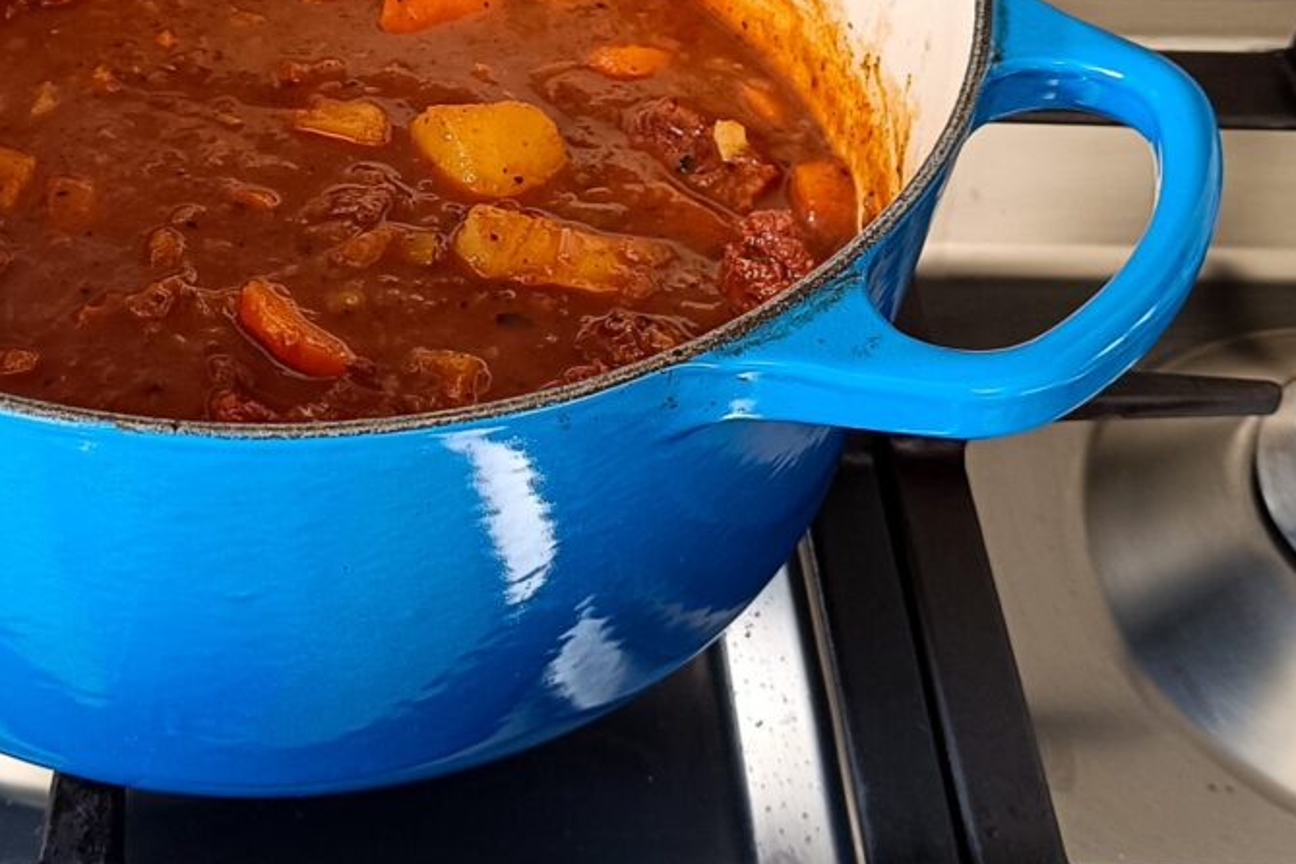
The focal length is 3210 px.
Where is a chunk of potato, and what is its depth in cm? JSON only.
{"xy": [553, 252], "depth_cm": 66.2}
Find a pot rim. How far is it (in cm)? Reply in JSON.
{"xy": [248, 431], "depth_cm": 50.7}
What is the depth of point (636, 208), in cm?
68.5
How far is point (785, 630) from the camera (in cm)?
65.2
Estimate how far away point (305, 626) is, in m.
0.540
